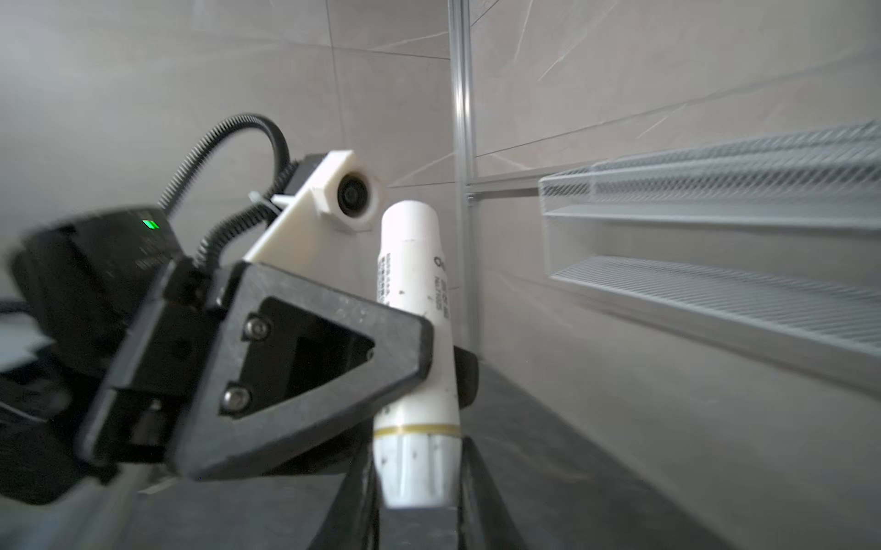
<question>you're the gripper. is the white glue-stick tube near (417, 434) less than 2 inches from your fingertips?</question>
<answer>Yes.</answer>
